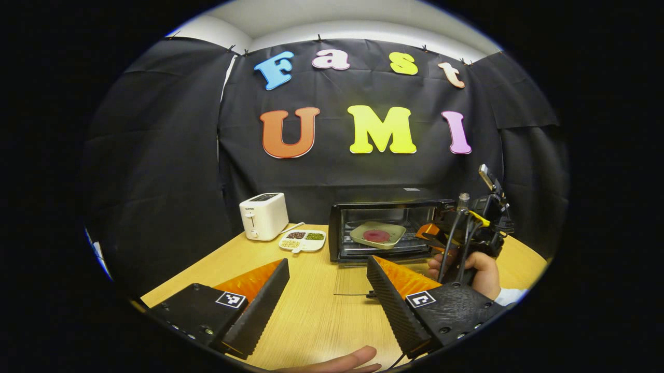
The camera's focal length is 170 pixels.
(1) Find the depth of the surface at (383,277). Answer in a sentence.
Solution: The distance from the camera to the surface at (383,277) is 101 millimeters.
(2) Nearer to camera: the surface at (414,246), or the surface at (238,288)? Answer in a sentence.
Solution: Depth-wise, of the surface at (414,246) and the surface at (238,288), the nearer is the surface at (238,288).
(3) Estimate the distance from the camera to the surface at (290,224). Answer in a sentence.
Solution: The camera is separated from the surface at (290,224) by 730 millimeters.
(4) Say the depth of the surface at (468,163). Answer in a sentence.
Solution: In camera coordinates, the surface at (468,163) has a depth of 648 millimeters.
